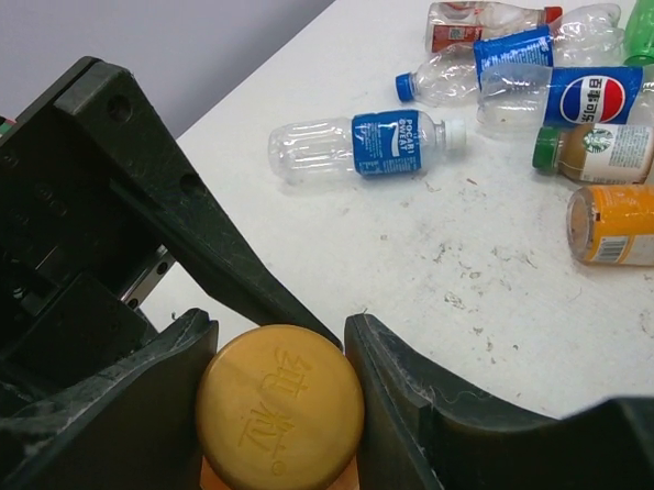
Prompt: To push the blue-labelled bottle seen at (388, 142) away from the orange bottle seen at (638, 224), which side of the blue-labelled bottle seen at (388, 142) does my hand go on, right or left, from the camera's view?
[a] right
[b] left
Response: a

Prompt: Is the pixel column number of the orange bottle seen at (638, 224) higher than that of the image's centre column?
[a] yes
[b] no
Response: a

Prompt: After a quarter turn clockwise of the image, which of the blue-labelled bottle seen at (388, 142) or the orange bottle seen at (638, 224) lies closer to the left edge?
[a] the orange bottle
[b] the blue-labelled bottle
Response: a

